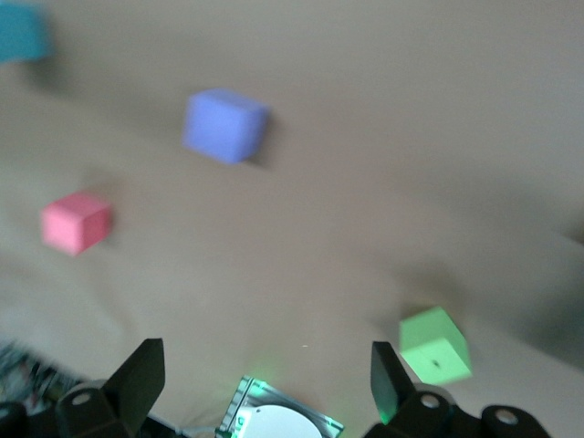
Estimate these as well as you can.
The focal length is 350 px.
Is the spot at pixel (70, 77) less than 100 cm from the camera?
Yes.

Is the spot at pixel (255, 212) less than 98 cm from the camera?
Yes.

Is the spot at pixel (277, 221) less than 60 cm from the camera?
Yes.

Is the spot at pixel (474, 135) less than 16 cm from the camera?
No.

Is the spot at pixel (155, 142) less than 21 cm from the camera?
No.

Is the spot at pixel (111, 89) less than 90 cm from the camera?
Yes.

